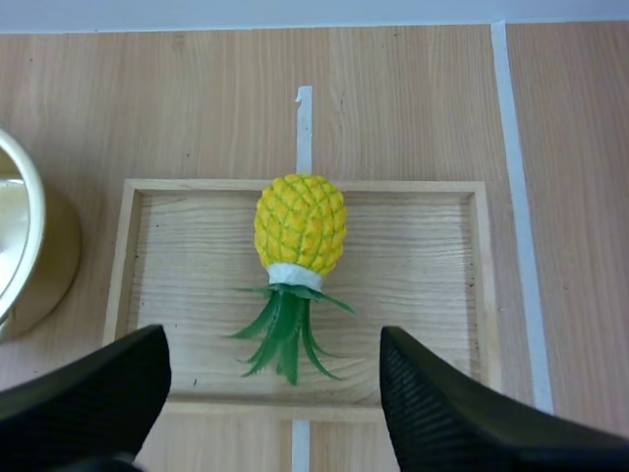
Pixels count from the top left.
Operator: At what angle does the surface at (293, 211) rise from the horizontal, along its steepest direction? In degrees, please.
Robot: 5 deg.
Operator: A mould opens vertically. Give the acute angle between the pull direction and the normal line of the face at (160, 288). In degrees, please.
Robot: 0 deg.
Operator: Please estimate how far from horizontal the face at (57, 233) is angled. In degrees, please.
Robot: 76 deg.
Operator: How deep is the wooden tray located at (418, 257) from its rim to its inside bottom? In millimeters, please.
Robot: 15 millimeters.
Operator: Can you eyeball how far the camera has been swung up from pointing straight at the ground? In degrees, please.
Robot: 13 deg.
